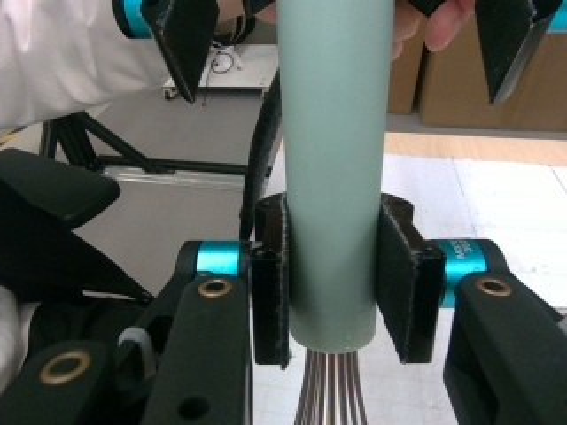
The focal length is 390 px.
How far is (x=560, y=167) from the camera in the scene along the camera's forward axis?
503 millimetres

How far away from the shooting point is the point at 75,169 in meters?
0.521

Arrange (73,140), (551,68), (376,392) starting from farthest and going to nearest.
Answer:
(551,68) → (73,140) → (376,392)

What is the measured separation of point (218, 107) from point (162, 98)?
394 millimetres

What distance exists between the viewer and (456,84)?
5.959 ft

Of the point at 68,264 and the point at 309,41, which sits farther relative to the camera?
the point at 68,264

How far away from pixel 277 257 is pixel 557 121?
7.387ft

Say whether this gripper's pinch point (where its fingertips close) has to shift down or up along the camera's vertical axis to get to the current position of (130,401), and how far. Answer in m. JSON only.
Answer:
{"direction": "down", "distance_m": 0.021}

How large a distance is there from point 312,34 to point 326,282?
2.11 inches

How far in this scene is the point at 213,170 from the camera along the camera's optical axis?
1.641 meters

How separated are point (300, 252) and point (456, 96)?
2032mm

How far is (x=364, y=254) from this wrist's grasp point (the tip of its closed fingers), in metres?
0.023

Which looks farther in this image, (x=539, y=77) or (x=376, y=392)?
(x=539, y=77)

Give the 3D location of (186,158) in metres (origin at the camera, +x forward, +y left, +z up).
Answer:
(1.737, 0.433, 0.243)

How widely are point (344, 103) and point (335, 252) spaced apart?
0.033 meters

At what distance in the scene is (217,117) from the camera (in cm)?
204.5

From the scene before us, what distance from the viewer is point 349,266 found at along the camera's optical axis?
0.294ft

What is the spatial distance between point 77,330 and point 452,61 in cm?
185.9

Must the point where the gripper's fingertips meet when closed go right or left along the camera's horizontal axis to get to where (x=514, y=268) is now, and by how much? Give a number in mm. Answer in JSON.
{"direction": "right", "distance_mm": 221}

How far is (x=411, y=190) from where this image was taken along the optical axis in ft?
1.586

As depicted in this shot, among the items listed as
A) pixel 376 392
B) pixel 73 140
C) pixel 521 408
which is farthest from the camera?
pixel 73 140

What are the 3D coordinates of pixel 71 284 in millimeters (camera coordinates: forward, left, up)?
(492, 269, -91)

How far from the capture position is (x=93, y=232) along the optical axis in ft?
4.675

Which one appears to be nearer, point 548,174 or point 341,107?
point 341,107

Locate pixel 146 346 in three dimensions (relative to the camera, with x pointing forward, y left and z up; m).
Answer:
(0.064, 0.023, -0.022)

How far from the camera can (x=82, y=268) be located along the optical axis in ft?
1.637

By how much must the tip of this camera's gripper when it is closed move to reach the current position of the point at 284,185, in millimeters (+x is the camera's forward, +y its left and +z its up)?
(389, 9, 42)
